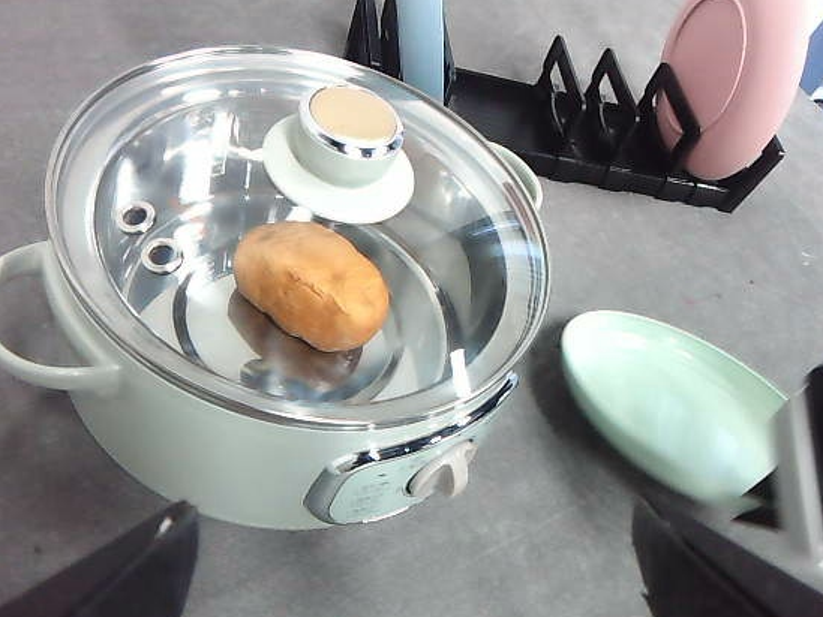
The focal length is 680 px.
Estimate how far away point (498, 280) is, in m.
0.387
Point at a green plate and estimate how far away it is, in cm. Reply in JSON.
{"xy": [687, 412], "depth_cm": 53.8}
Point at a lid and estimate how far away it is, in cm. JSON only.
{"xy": [158, 180], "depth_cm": 37.0}
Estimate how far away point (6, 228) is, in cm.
44.0
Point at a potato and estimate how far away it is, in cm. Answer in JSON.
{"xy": [297, 270], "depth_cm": 36.4}
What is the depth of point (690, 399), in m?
0.546
